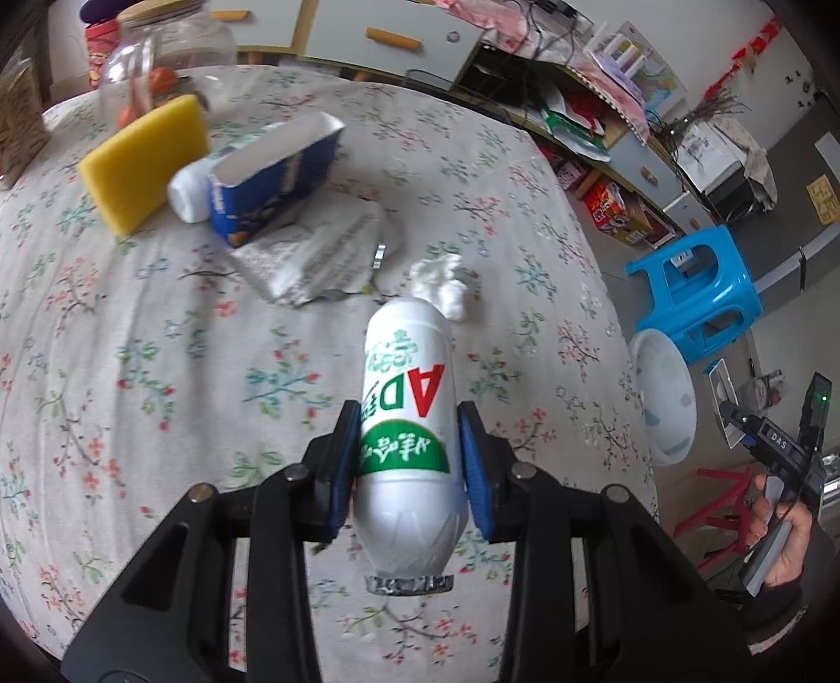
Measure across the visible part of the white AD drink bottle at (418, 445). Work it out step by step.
Actual size ≈ 3.1 cm
Opposite edges: (360, 451), (459, 442)
Size in the image = √((459 - 360)² + (451 - 442)²) = 99 px
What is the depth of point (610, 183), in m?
0.920
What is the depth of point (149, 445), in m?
0.115
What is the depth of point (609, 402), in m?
0.241
